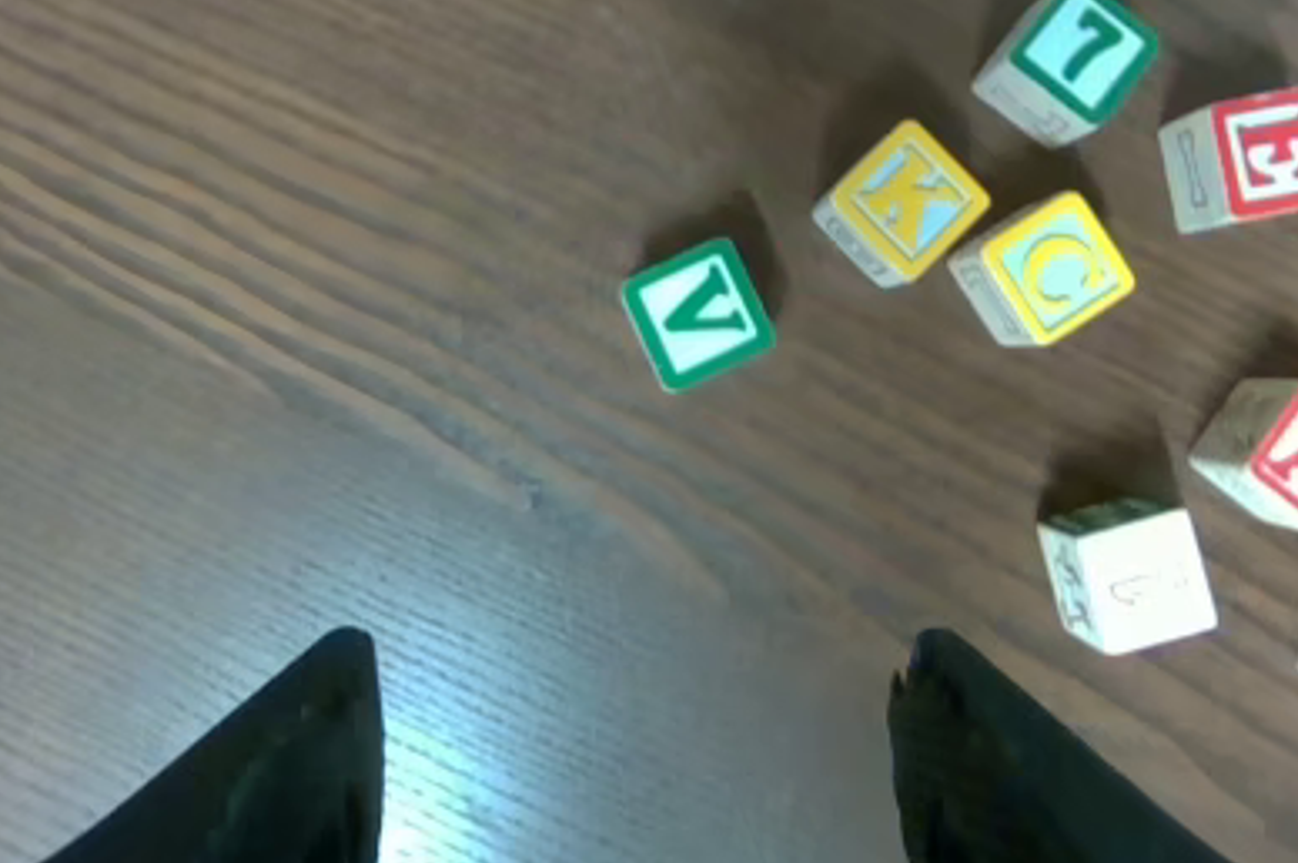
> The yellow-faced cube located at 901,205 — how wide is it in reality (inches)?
About 1.4 in
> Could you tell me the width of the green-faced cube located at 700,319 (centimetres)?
About 3.1 cm
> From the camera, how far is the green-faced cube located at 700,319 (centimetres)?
About 27.0 cm
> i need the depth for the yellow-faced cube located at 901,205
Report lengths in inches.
About 10.7 in
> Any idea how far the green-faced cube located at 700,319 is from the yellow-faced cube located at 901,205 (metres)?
About 0.058 m
